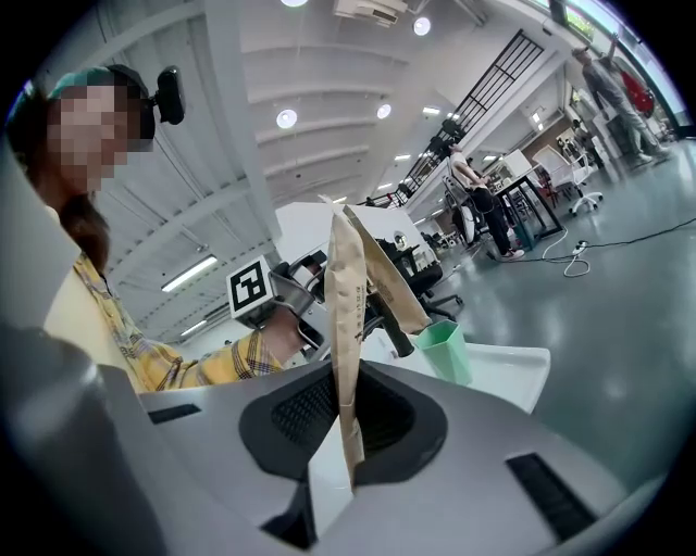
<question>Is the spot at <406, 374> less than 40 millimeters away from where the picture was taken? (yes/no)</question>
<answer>no</answer>
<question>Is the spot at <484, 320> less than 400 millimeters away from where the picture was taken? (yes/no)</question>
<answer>no</answer>
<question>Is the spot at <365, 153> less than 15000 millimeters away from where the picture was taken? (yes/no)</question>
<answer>yes</answer>
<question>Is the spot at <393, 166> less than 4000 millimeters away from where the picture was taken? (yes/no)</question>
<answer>no</answer>
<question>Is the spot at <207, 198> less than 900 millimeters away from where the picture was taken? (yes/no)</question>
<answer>no</answer>
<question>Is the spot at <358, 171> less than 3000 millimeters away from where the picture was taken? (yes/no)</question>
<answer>no</answer>
